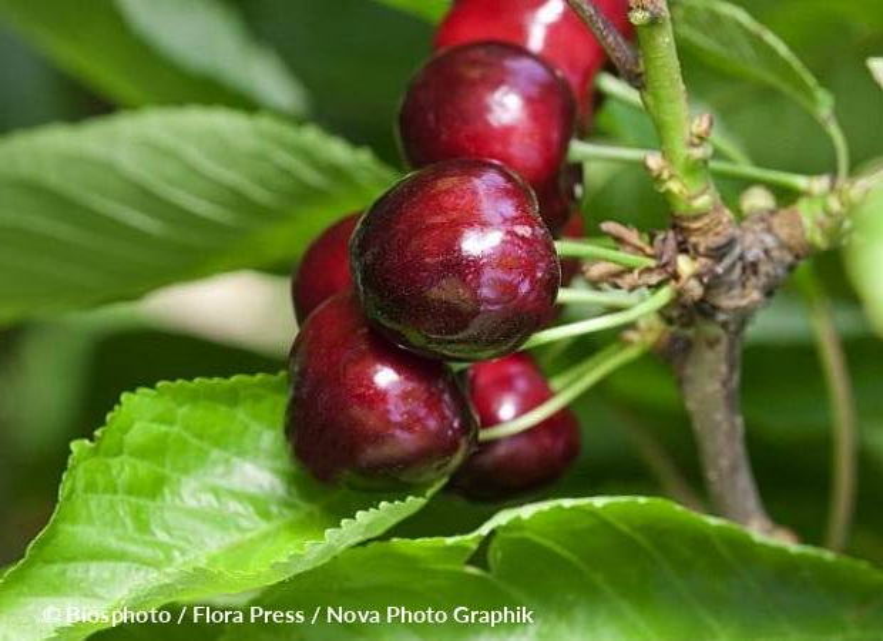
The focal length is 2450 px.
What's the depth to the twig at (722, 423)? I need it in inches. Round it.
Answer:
Around 12 in.
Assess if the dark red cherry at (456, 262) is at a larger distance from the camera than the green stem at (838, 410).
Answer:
no
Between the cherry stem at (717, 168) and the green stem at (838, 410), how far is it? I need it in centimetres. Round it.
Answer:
They're about 7 cm apart.
